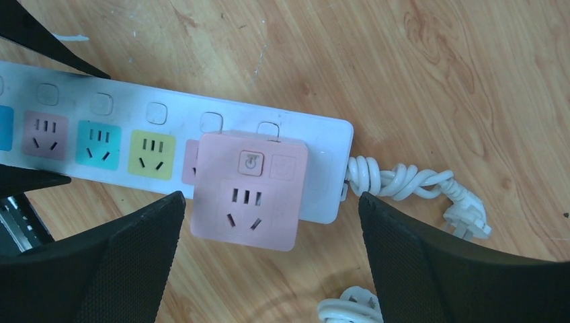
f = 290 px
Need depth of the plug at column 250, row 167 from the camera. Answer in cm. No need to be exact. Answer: Maybe 15 cm.
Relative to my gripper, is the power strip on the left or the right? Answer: left
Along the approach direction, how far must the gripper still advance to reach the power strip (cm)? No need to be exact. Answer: 8 cm.
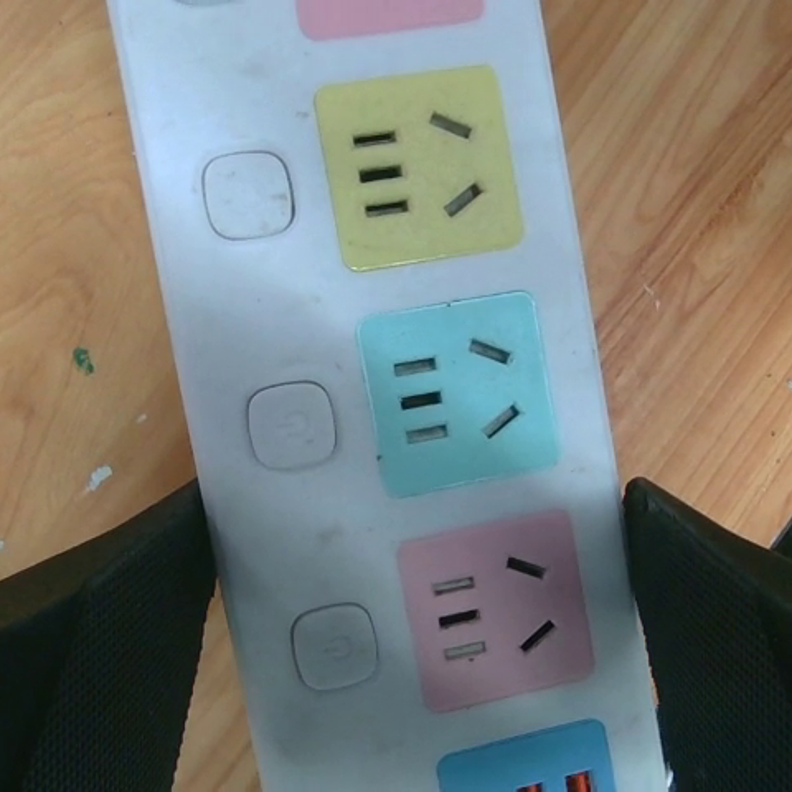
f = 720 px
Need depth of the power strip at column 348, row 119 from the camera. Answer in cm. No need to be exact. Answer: Maybe 13 cm.
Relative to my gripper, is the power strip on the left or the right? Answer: left
